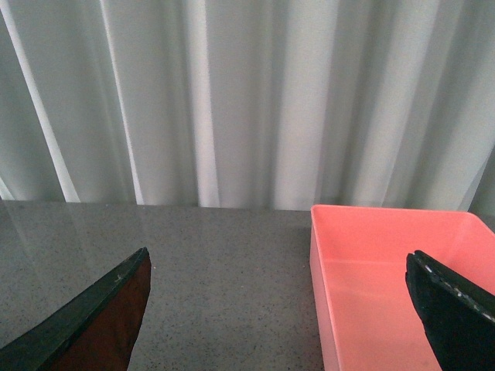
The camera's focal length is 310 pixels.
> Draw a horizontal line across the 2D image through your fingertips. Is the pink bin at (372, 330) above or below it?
below
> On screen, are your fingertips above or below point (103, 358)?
above
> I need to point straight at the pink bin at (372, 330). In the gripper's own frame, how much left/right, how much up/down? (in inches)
6.2in right, then 11.7in down
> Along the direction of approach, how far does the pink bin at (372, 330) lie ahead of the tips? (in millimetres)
184mm
